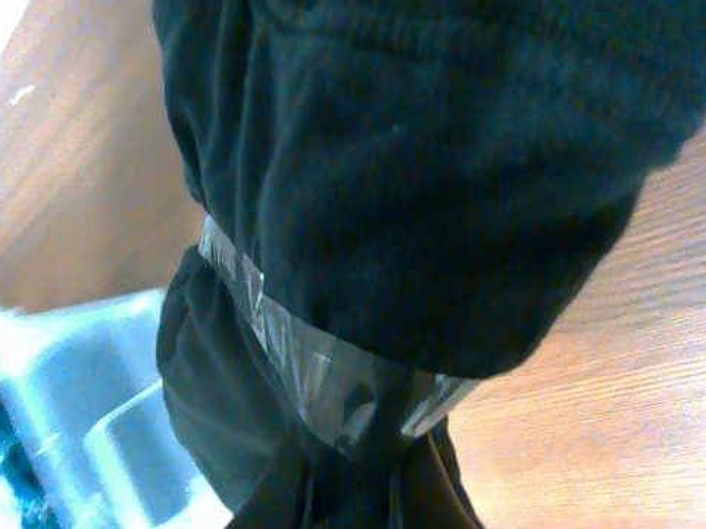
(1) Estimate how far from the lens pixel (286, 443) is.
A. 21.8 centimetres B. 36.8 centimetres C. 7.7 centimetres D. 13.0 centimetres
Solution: C
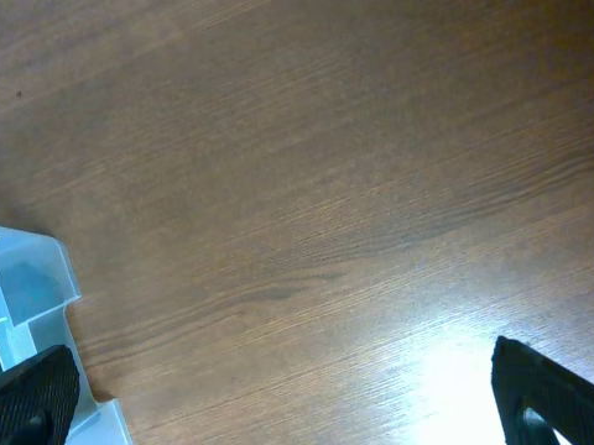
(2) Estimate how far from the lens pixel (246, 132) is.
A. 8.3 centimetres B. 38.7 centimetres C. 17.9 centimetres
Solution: B
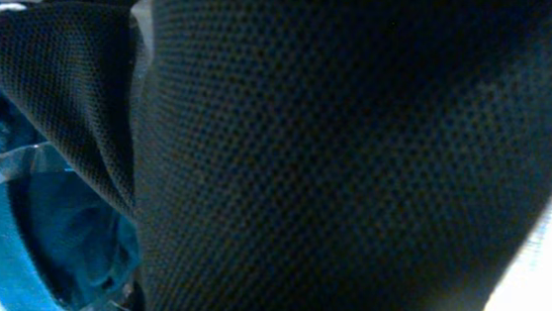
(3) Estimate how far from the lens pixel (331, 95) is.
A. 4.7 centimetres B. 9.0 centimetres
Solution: A
